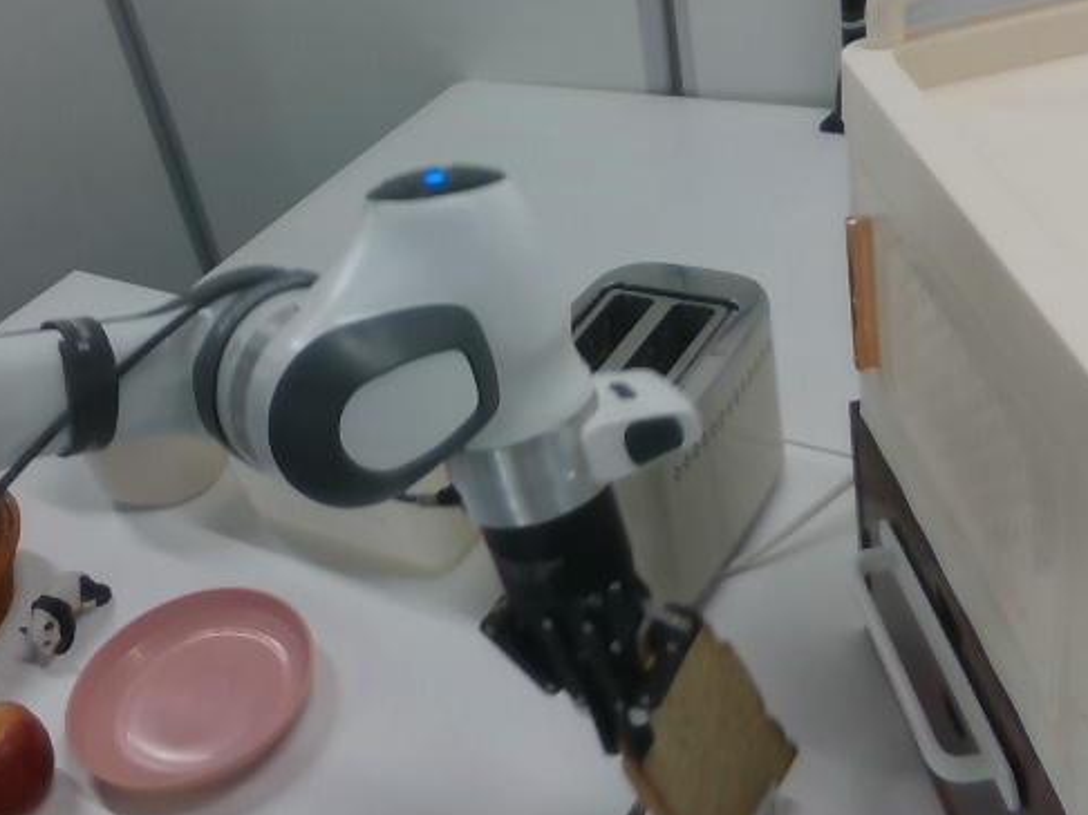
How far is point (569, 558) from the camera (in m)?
0.697
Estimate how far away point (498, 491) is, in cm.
67.7
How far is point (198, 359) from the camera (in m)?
0.677
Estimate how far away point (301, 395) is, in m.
0.597
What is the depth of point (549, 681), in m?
0.776
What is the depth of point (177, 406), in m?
0.691
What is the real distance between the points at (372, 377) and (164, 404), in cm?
14.3
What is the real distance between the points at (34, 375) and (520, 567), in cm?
26.3
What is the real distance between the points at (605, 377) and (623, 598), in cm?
11.8
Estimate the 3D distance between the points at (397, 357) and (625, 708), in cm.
27.9
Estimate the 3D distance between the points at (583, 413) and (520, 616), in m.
0.150
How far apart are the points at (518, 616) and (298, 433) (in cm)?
22.9
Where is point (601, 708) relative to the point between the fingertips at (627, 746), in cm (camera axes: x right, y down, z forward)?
-1.7, -2.5, -1.1
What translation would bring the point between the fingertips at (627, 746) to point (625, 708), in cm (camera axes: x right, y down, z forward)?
-0.7, -3.1, -3.4
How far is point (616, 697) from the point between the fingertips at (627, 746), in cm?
5.3
